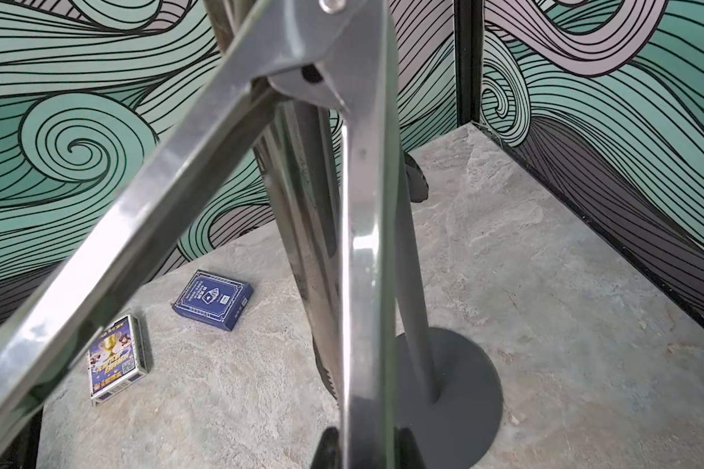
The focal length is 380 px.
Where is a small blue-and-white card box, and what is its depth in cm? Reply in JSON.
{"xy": [211, 302], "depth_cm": 50.8}
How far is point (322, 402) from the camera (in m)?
0.418
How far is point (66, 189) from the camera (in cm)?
49.6
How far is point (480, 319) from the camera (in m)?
0.445
